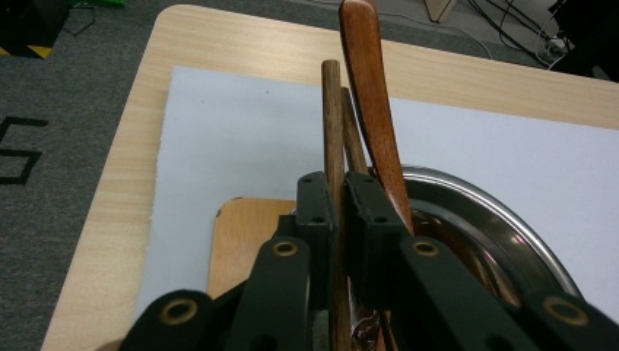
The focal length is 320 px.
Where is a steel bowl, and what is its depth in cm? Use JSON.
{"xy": [482, 201], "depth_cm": 14.0}
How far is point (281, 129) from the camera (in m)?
0.200
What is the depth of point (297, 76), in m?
0.255
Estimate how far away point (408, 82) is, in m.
0.281
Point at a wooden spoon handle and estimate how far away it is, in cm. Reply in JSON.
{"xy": [368, 81], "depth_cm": 11.2}
